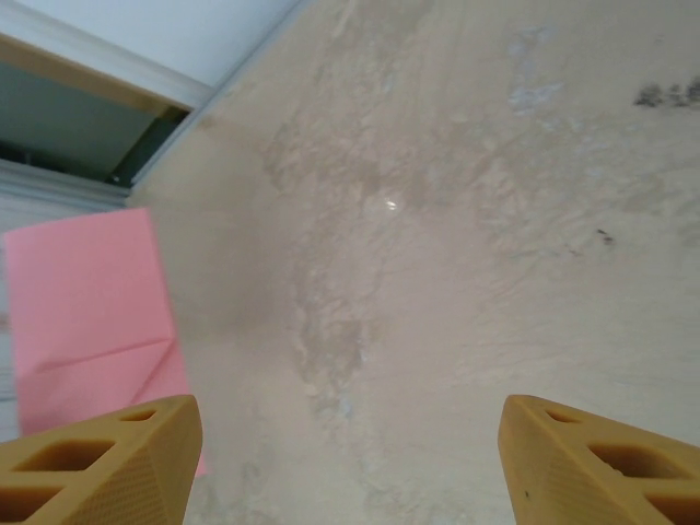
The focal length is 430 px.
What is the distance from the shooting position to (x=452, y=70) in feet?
0.988

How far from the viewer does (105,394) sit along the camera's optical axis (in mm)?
279

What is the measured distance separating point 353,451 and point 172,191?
48.6 cm

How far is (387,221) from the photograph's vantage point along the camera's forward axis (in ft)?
1.075

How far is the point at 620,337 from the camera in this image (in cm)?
20.9

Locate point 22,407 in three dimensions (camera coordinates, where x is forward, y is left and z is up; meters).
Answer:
(0.262, 0.200, -0.091)

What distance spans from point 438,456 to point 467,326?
8.5 cm

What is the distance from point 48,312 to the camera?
280 mm

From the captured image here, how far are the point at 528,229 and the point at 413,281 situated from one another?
8.6cm

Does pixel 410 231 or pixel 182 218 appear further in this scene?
pixel 182 218

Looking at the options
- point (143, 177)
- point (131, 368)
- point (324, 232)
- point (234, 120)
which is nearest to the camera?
point (131, 368)

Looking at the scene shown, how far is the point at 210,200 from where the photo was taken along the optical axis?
0.548 m

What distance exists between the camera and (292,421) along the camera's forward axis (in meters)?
0.377

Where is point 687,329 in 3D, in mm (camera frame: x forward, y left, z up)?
(191, -152, -31)

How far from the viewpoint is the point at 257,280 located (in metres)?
0.445

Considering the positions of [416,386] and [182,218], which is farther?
[182,218]

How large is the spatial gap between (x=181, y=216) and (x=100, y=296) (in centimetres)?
33.3

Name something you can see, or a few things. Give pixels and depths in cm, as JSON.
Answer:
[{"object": "pink paper sheet", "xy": [88, 306], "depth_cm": 29.0}]
